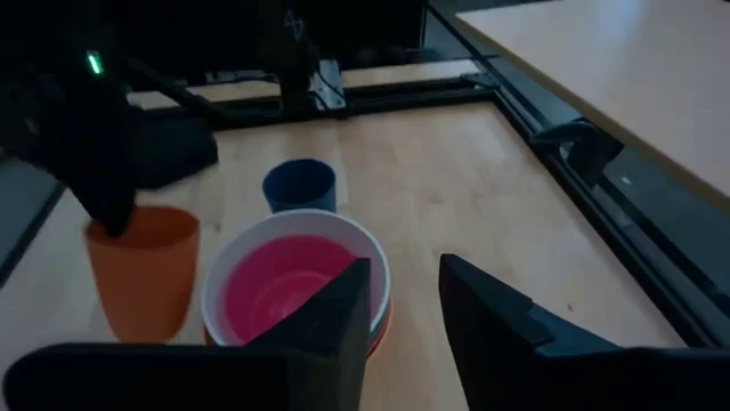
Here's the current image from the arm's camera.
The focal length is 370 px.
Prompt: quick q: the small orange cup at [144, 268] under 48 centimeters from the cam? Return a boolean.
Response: true

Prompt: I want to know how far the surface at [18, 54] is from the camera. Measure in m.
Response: 0.198 meters

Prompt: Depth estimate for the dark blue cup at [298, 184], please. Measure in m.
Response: 0.411 meters

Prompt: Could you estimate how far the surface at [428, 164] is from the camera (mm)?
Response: 540 millimeters

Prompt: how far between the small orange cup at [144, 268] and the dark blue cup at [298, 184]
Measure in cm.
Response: 18.5 centimeters

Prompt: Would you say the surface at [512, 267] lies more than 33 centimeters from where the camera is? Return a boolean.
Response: true

